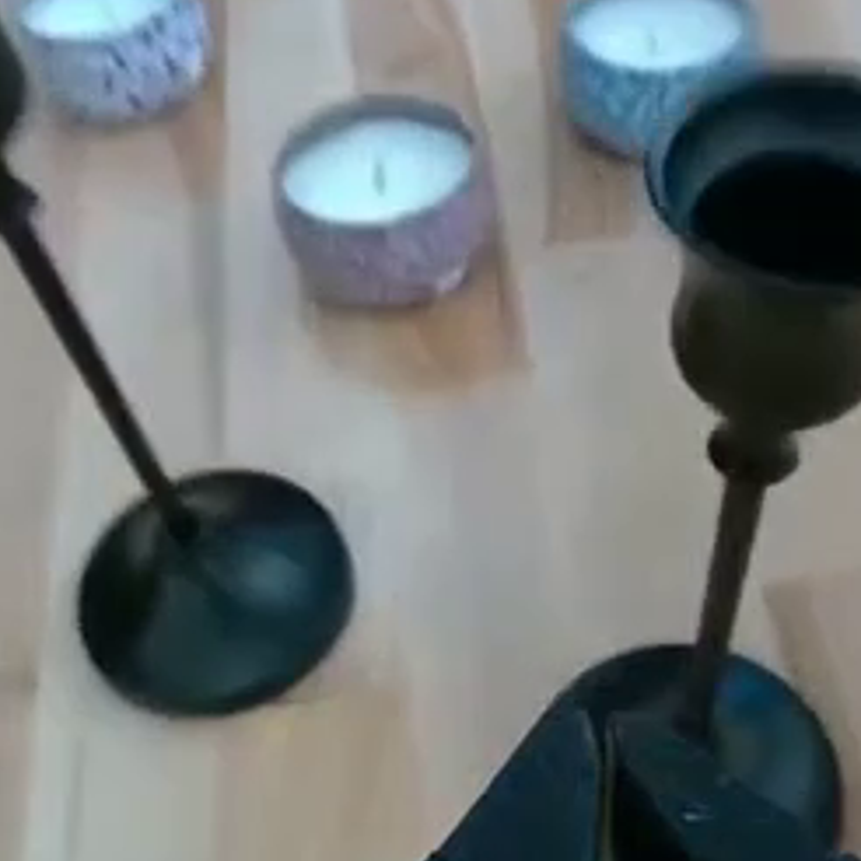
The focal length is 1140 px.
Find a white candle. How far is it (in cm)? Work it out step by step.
Pixel: (383, 166)
Edge pixels: (285, 169), (467, 169)
Size in the image = 467 - 285 = 182 px
Physical size ~ 5.3 cm
Depth = focal length * physical size / size in the image = 1140 * 5.3 / 182 = 33.2 cm
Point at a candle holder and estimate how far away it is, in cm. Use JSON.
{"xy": [218, 572], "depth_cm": 26.9}
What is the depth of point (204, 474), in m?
0.298
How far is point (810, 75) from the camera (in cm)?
11.1
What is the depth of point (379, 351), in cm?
33.0
